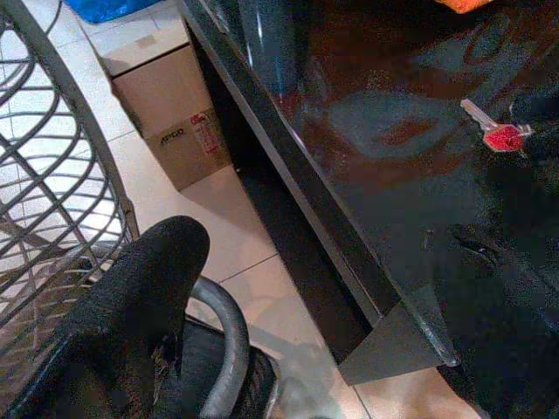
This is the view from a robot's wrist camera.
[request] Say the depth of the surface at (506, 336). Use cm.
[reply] 6.7cm.
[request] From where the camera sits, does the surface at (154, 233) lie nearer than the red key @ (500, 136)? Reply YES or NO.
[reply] YES.
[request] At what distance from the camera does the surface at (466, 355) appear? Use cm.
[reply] 7.8cm.
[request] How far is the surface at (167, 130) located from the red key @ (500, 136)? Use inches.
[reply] 28.7in.
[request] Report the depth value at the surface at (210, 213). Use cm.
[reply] 91.9cm.
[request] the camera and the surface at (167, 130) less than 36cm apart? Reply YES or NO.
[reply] NO.
